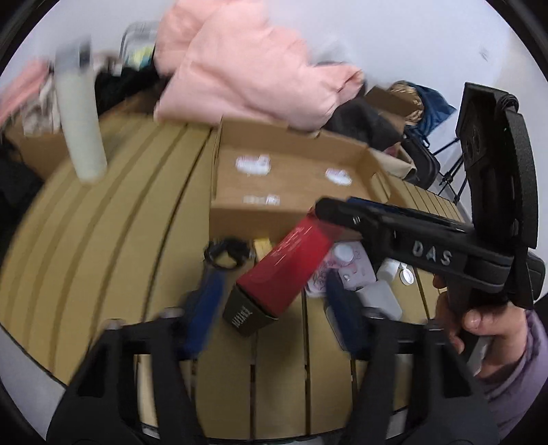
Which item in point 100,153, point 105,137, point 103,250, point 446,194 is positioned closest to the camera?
point 103,250

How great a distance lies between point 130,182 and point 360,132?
532mm

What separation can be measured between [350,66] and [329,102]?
0.162 meters

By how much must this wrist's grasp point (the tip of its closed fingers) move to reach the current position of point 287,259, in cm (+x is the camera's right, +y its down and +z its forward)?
(1.0, -0.7, 0.7)

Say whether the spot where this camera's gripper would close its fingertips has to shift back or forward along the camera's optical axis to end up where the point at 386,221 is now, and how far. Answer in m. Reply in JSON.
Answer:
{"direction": "back", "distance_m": 0.030}

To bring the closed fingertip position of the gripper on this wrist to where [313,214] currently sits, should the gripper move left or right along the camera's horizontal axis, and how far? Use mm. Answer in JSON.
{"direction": "right", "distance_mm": 36}

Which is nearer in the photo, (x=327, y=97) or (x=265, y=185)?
(x=265, y=185)

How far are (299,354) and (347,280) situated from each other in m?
0.105

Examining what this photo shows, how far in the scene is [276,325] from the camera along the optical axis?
0.204 meters

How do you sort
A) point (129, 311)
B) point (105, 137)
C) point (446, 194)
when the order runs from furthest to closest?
point (446, 194)
point (105, 137)
point (129, 311)

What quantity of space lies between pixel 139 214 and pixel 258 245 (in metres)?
0.165

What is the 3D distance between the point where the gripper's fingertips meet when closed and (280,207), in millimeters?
103

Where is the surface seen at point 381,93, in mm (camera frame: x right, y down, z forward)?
(325, -370, 486)

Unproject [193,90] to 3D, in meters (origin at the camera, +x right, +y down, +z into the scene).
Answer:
(-0.151, -0.246, 0.333)

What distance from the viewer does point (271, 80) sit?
341mm

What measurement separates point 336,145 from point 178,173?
310 mm

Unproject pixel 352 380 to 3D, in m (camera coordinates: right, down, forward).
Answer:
(0.092, 0.186, 0.174)

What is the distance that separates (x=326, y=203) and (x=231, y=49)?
36.6cm

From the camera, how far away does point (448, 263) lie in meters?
0.066

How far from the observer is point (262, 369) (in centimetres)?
17.0

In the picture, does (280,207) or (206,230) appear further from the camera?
(206,230)

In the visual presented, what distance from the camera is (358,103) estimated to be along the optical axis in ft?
1.480

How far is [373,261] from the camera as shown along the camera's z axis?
0.274 m

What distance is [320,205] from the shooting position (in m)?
0.148

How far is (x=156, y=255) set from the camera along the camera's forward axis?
0.710ft

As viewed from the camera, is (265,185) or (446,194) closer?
(265,185)

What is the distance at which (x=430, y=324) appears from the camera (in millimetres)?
60
